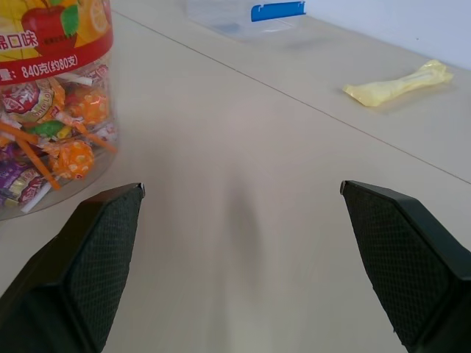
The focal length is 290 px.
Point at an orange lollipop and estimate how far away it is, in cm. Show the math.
Location: (74, 162)
Edge pixels: (59, 175), (87, 145)
Size in pixels = √((87 − 59)² + (175 − 145)²) = 41 px
Real size ≈ 2.4 cm
Distance from the camera = focal length × real size ÷ size in pixels = 290 × 2.4 ÷ 41 = 17.0 cm
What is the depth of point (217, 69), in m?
0.348
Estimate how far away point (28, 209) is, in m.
0.168
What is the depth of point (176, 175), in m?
0.205
